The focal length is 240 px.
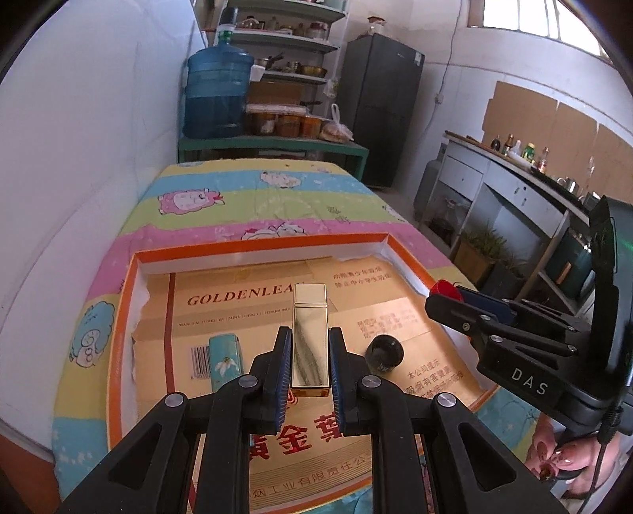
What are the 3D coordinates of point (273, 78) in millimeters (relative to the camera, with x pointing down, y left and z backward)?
(-1635, 325, -1575)

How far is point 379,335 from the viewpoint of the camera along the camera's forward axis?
8.26 inches

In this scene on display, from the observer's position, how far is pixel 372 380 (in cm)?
7.5

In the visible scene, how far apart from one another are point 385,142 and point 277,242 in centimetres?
212.5

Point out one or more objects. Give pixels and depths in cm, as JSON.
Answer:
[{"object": "orange tray", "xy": [261, 246], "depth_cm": 25.1}, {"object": "gold lighter", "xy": [309, 336], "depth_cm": 11.7}]

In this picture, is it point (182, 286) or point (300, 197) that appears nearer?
point (182, 286)

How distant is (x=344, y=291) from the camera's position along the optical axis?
249 mm

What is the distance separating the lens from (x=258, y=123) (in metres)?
0.865

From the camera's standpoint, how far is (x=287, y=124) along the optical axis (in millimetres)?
907

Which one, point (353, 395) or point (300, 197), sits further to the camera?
point (300, 197)

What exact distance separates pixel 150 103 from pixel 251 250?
464 millimetres

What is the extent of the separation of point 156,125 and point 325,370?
0.649 metres

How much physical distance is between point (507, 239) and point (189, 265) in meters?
1.623

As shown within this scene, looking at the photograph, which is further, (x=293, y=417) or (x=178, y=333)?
(x=178, y=333)

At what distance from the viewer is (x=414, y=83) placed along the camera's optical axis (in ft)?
5.089

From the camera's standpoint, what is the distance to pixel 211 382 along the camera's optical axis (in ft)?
0.467

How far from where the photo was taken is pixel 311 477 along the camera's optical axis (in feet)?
0.371

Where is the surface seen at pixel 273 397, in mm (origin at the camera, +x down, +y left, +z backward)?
(40, 12, -70)
